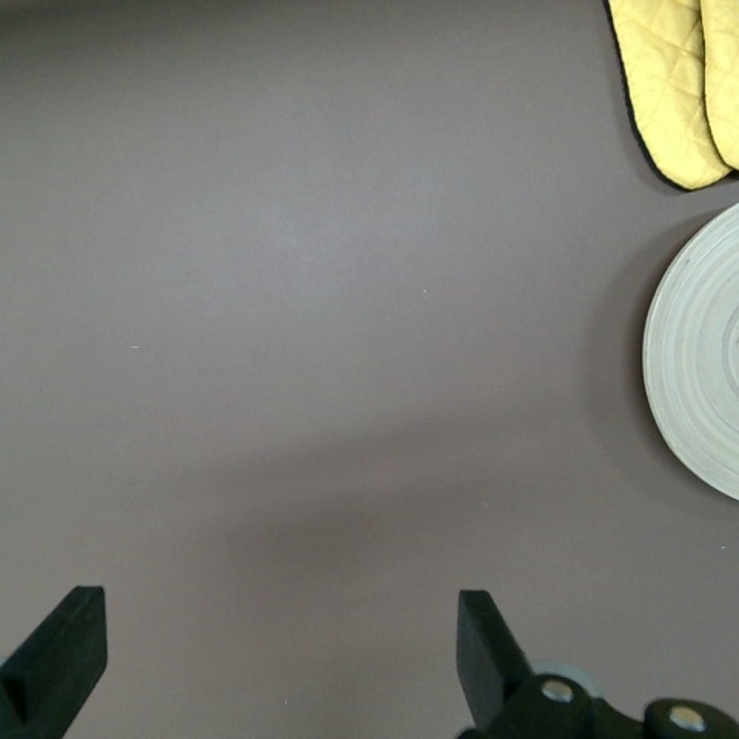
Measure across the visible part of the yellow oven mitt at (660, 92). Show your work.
True size ≈ 6.4 cm
Edge pixels: (630, 98), (703, 85)
Size in pixels = √((703 − 630)² + (98 − 85)²) = 74 px
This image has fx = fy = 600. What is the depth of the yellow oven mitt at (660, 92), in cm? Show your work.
Distance from the camera = focal length × true size ÷ size in pixels = 600 × 6.4 ÷ 74 = 51.9 cm
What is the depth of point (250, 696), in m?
0.600
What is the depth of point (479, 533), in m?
0.578
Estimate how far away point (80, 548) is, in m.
0.590
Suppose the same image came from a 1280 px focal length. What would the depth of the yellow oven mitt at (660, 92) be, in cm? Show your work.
Distance from the camera = focal length × true size ÷ size in pixels = 1280 × 6.4 ÷ 74 = 110.7 cm
